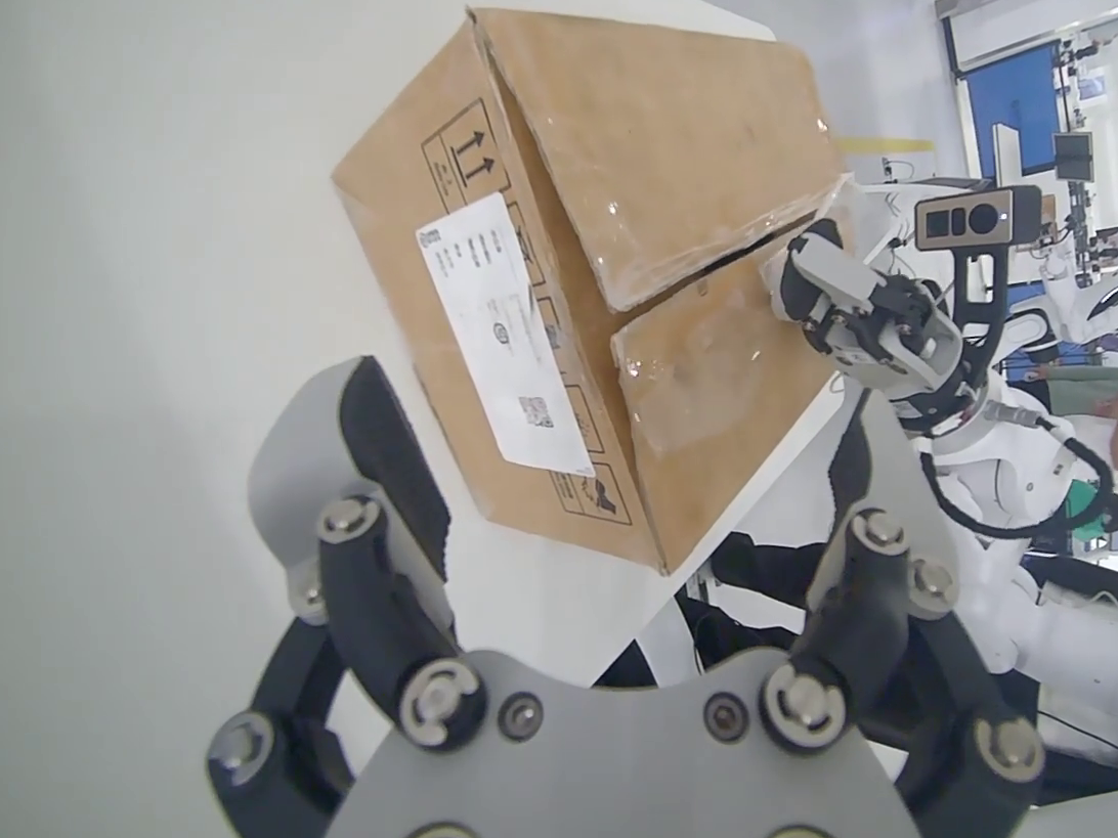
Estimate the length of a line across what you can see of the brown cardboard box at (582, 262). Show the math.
Actual span ≈ 25.2 cm
Edge pixels: (553, 537), (608, 22)
Apparent span = sqrt((608 - 553)^2 + (537 - 22)^2) = 518 px
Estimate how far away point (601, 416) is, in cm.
20.1
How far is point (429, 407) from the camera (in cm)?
30.6
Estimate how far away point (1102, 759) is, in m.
0.60
